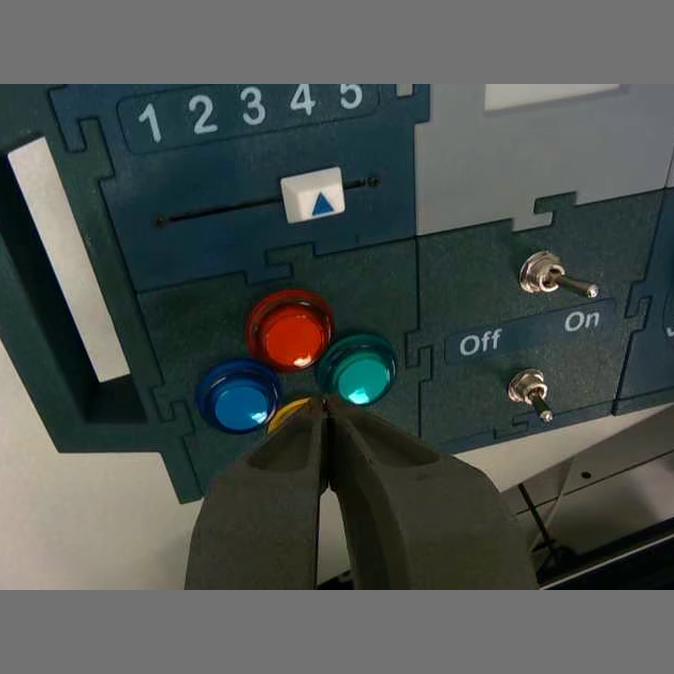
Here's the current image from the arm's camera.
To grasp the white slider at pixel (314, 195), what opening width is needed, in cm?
1.8 cm
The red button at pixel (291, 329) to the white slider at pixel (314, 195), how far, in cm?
4.7 cm
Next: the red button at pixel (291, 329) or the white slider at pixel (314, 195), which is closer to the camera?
the white slider
